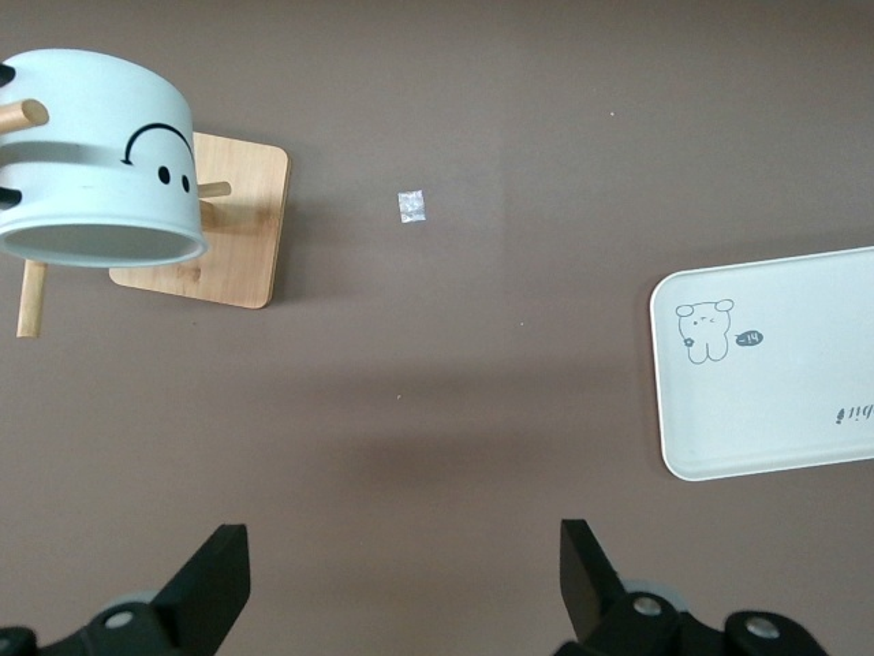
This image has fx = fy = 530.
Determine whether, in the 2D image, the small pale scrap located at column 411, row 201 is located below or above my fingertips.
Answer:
above
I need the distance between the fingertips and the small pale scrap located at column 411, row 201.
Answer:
41.2 cm
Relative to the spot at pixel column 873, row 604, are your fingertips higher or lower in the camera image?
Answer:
higher
